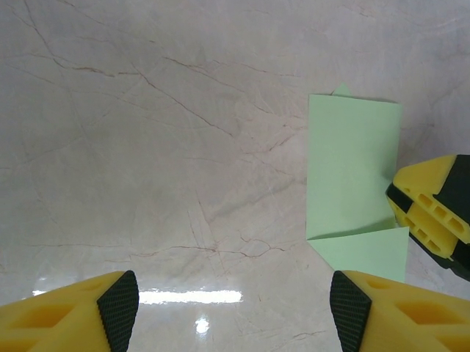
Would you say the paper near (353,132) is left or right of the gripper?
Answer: right
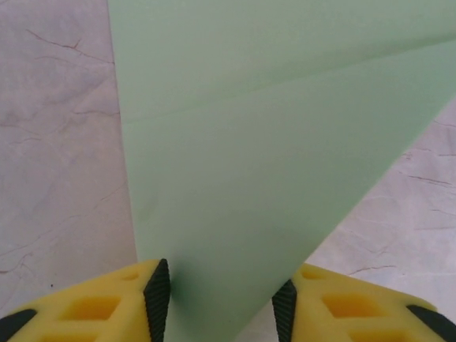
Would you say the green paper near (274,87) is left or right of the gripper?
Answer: right
